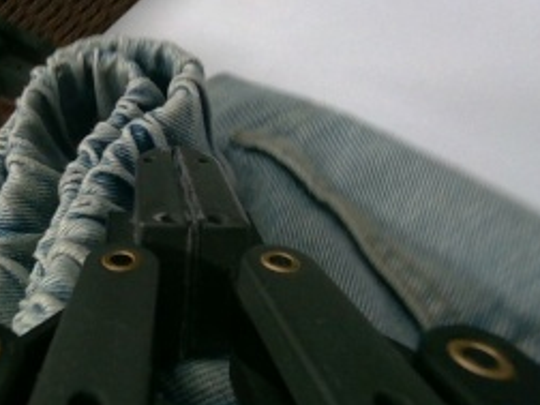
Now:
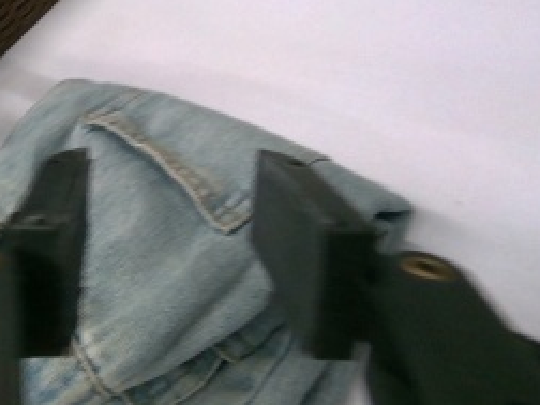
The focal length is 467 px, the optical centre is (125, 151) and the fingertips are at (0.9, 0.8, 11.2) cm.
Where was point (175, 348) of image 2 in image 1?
out of view
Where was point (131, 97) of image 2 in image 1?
[303, 118]
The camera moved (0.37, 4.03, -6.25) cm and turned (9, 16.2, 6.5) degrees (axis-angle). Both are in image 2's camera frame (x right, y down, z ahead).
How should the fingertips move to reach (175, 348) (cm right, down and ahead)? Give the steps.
Match in image 1: out of view, so can't triangulate
Estimated depth ≈ 15.6 cm
Right of the camera = (x - centre x) * depth / focal length = (175 - 125) * 15.6 / 467 = 1.7 cm
Down from the camera = (y - centre y) * depth / focal length = (348 - 151) * 15.6 / 467 = 6.6 cm
Offset = (right, down, depth) - fingertips = (1.7, 6.6, 15.6) - (0.9, 0.8, 11.2) = (0.8, 5.8, 4.4) cm
Between the fingers? no
